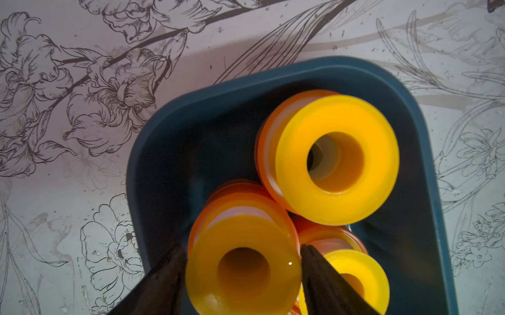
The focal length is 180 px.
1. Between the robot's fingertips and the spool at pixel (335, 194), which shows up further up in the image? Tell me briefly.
The spool at pixel (335, 194) is further up in the image.
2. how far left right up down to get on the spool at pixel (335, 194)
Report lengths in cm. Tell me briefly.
Move 4.5 cm right and 3.2 cm up to align with the spool at pixel (335, 194).
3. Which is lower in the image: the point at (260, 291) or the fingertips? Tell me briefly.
The point at (260, 291) is lower in the image.
